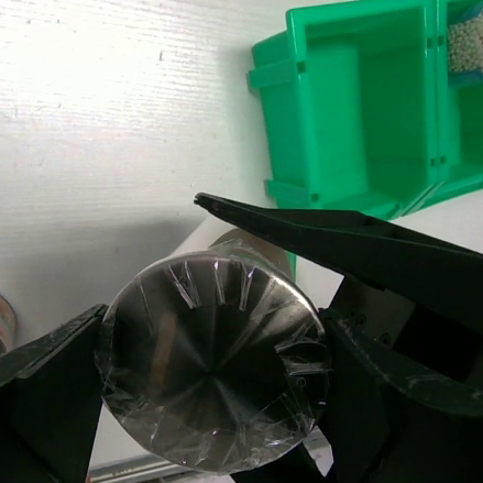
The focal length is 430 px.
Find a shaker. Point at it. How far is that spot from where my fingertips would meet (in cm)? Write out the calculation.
Where the fingertips would meet: at (214, 316), depth ~ 14.9 cm
Shaker: at (211, 380), depth ~ 12.1 cm
Forward = object depth - fingertip depth = 12.1 - 14.9 = -2.8 cm
Right of the fingertips ~ 0.0 cm
Down from the fingertips ~ 1.5 cm
Distance = sqrt(forward**2 + right**2 + down**2) = sqrt((-2.8)**2 + 0.0**2 + 1.5**2) = 3.2 cm
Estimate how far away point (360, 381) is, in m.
0.099
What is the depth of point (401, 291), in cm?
13.2
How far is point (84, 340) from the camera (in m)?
0.118
